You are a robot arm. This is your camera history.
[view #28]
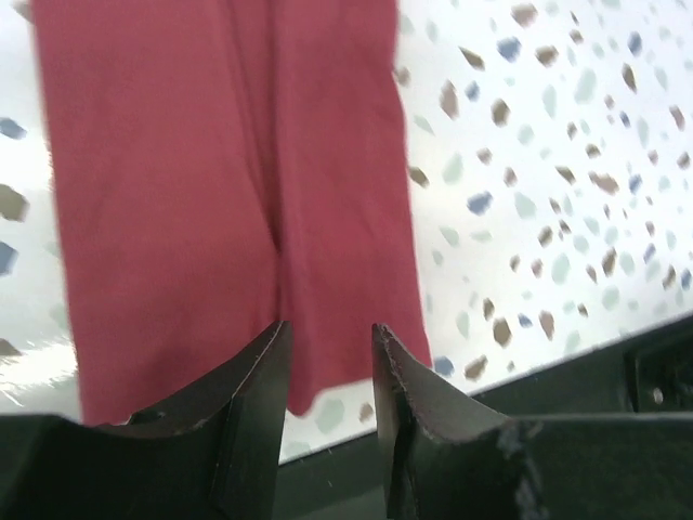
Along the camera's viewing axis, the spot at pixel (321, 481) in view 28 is twenty-four centimetres out.
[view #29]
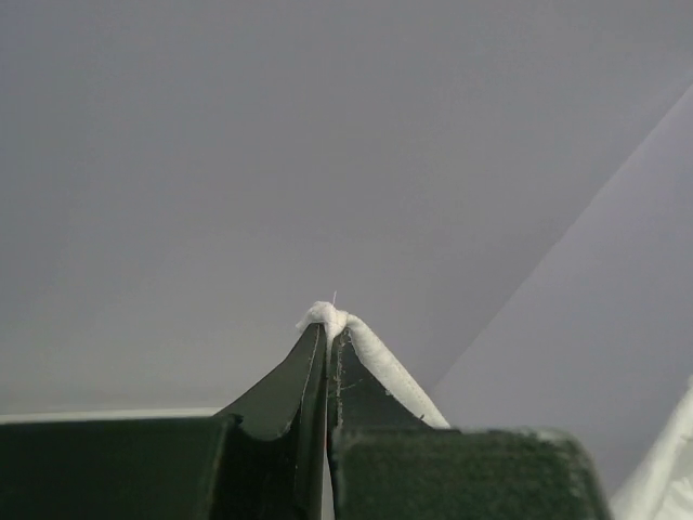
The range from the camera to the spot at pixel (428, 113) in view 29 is fifty-four centimetres.
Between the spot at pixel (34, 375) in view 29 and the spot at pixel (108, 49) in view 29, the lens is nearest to the spot at pixel (108, 49) in view 29.
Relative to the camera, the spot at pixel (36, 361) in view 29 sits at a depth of fifty-seven centimetres.
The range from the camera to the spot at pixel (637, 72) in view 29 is sixty-four centimetres.
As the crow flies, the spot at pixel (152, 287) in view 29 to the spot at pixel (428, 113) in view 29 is forty-three centimetres.
